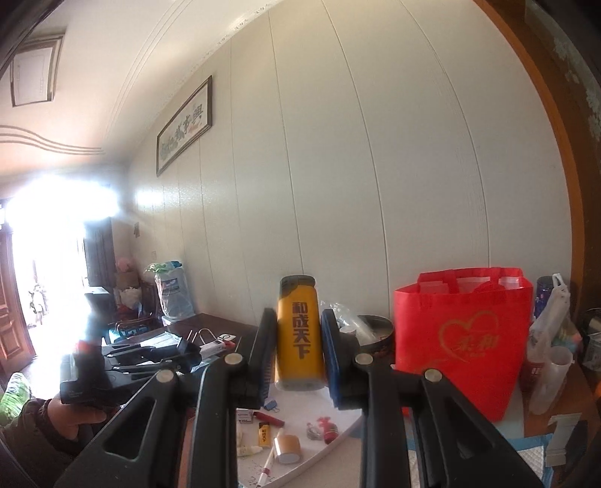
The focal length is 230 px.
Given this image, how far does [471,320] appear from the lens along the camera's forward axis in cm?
27.7

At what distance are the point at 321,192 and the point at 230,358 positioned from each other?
0.917 meters

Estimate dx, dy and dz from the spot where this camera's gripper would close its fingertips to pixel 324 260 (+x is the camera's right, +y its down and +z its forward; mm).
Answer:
(109, -6, 850)

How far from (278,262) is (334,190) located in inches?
17.66

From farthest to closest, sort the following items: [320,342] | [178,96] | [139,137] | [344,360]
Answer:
[139,137] → [178,96] → [320,342] → [344,360]

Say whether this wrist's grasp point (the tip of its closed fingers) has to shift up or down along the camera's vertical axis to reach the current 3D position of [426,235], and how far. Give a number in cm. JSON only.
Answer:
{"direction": "up", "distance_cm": 10.0}

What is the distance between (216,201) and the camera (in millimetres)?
1384

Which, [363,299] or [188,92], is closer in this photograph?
[363,299]

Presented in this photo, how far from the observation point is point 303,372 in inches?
3.63

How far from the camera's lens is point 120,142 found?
89.22 inches

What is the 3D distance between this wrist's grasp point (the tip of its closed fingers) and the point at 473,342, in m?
0.336

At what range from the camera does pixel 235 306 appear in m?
1.406

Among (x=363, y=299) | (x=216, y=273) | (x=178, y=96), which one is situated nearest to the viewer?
(x=363, y=299)

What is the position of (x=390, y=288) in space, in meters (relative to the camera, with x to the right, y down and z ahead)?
(0.348, 0.134, 0.821)

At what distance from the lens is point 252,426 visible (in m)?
0.416

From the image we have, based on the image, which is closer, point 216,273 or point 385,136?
point 385,136

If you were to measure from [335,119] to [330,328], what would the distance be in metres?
0.963

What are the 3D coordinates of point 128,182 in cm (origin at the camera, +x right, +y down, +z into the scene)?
(-275.5, -115.6, 288.3)

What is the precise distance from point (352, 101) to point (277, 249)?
0.766m

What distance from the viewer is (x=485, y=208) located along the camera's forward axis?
570mm

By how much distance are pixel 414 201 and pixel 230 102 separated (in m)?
1.253

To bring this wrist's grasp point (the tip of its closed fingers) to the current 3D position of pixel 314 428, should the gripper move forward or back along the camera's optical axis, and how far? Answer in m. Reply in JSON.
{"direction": "forward", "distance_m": 0.271}

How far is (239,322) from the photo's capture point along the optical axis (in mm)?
1410

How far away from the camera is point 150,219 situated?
2241 millimetres

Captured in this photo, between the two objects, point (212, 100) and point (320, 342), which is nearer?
point (320, 342)

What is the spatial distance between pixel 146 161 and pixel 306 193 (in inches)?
96.99

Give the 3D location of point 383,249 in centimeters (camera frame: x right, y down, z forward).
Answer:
(31.5, -1.5, 81.9)
